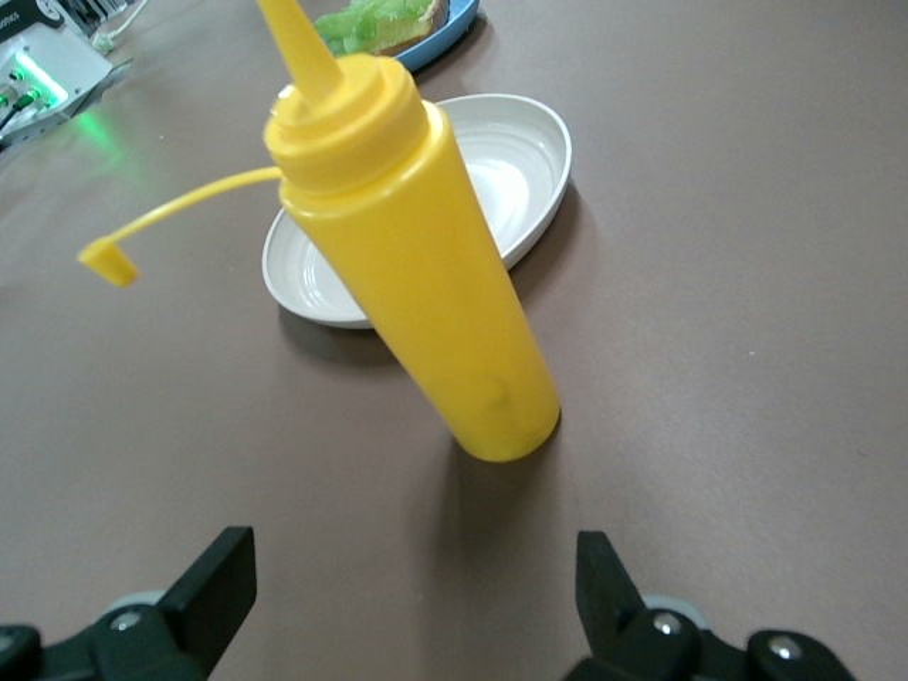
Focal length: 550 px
- Fingertips to the yellow plastic squeeze bottle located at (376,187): how far? Give it in cm.
- 10.3 cm.
- Fingertips to the plate located at (512,138): how far? Give it in cm.
- 27.2 cm.
